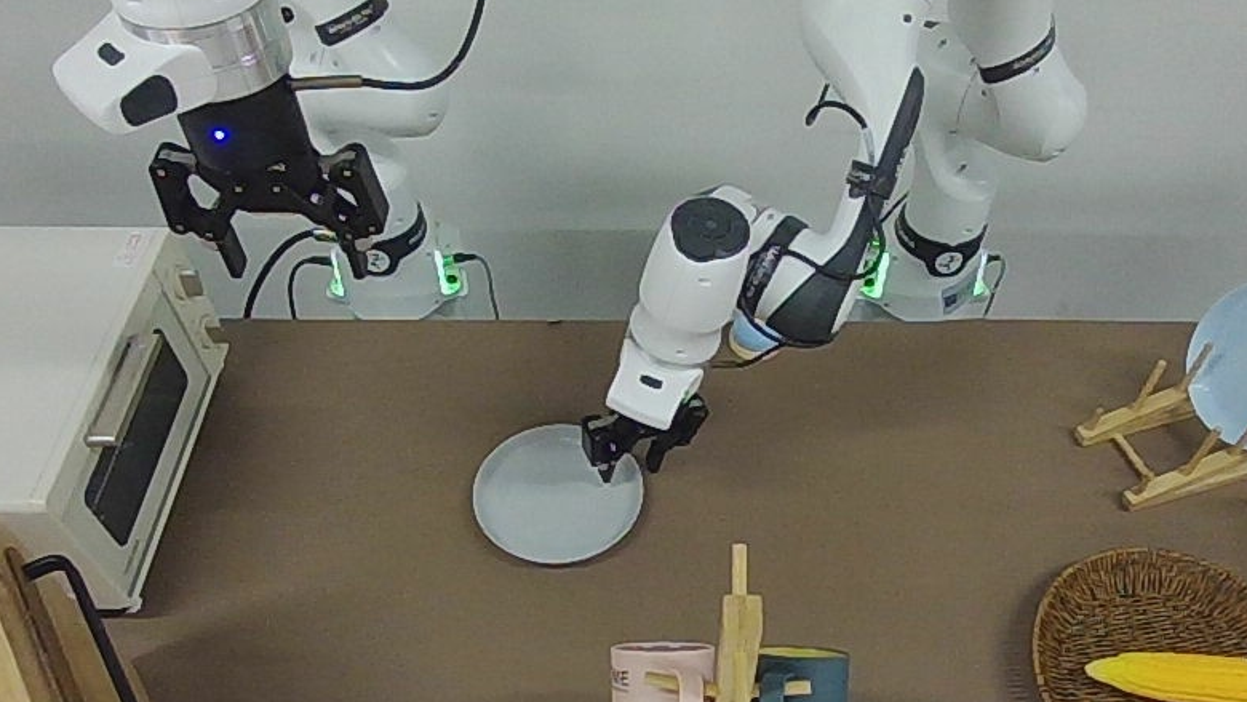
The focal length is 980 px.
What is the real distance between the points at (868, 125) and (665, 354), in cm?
26.7
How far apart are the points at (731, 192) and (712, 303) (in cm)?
13.3
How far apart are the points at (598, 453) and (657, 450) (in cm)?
8.5
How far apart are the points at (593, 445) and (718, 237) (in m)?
0.28
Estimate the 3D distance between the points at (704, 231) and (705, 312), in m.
0.07
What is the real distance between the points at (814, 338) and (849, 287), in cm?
5.7
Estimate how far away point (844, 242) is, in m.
0.88
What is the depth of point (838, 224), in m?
0.89
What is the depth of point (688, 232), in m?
0.82
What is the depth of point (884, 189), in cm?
87.3
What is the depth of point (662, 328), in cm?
88.1
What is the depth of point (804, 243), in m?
0.90
